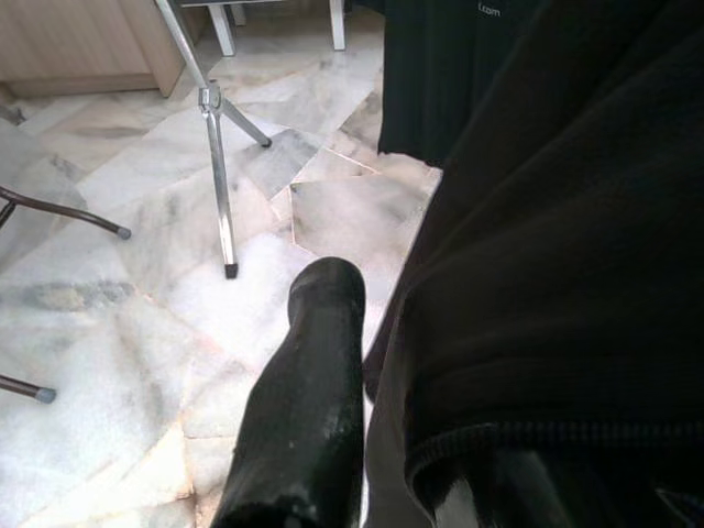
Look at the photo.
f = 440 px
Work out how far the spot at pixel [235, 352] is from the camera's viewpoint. 82.2 centimetres
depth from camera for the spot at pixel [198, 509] 68.3 centimetres
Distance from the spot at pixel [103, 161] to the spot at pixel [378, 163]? 74.1 centimetres
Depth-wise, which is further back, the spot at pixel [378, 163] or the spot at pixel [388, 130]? The spot at pixel [378, 163]
